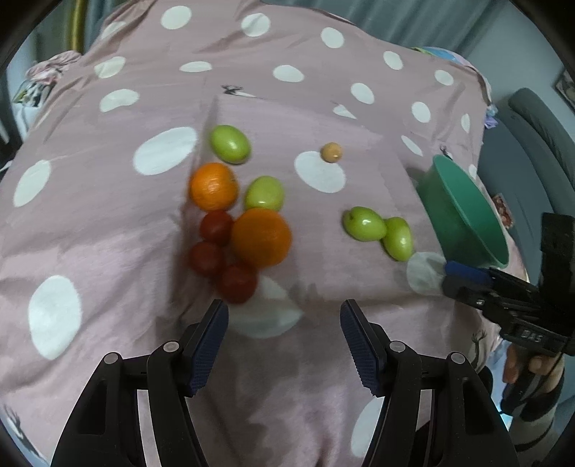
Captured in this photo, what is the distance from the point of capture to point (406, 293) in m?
0.207

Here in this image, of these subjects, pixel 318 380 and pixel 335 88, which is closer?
pixel 318 380

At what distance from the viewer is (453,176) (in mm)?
310

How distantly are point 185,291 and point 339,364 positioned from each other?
0.115m

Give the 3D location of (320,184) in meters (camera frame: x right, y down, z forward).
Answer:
(0.041, -0.072, 0.252)

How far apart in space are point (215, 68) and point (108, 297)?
1.539 feet

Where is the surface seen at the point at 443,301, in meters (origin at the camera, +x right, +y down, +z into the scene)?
(0.169, 0.061, 0.187)

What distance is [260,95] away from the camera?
1.046ft

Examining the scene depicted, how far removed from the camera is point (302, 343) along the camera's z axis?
0.434ft

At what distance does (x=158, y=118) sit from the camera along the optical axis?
207mm

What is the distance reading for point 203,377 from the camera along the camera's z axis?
71mm

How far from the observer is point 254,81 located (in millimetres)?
343

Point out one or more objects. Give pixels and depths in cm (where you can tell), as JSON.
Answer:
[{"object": "pink polka-dot cloth", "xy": [108, 223], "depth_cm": 13.8}, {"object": "grey chair", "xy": [532, 137]}]

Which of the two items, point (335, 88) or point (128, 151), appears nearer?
point (128, 151)

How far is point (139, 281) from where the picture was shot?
0.123m

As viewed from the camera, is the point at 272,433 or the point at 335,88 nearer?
the point at 272,433

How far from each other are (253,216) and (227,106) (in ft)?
0.611

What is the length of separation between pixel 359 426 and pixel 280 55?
64.7cm
